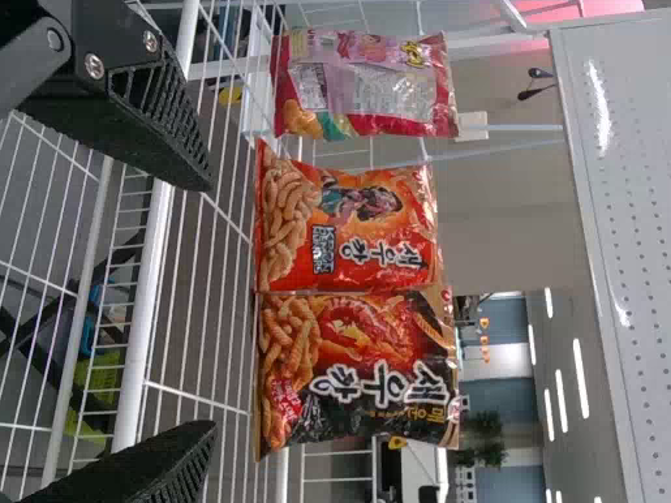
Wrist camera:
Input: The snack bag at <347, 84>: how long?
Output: approx. 22.3 centimetres
